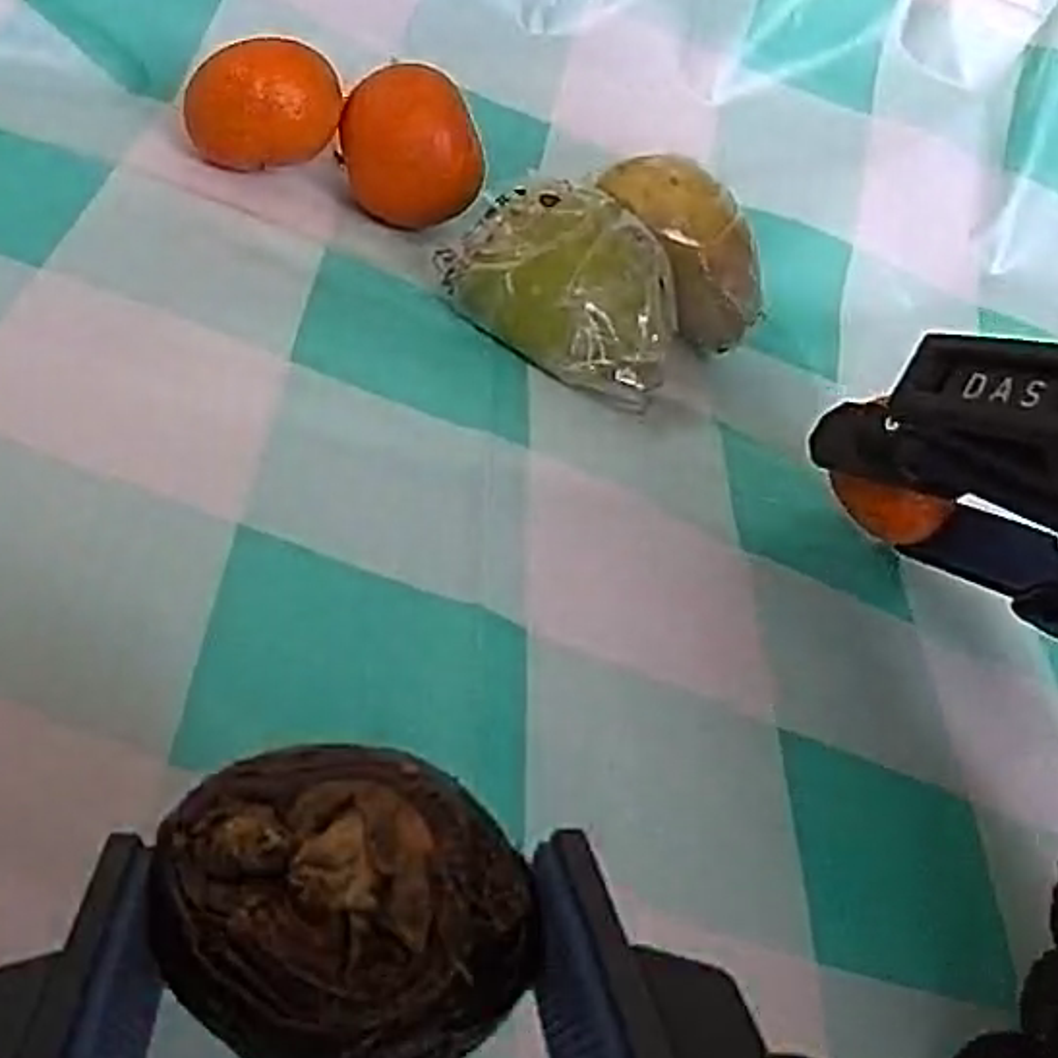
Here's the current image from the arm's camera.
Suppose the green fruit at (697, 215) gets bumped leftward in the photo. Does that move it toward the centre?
Yes.
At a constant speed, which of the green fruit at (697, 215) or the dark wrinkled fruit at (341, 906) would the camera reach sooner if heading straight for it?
The dark wrinkled fruit.
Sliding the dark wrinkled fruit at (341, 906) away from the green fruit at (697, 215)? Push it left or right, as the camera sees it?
Left.
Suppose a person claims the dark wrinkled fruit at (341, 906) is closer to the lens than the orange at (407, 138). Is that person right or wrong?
Right.
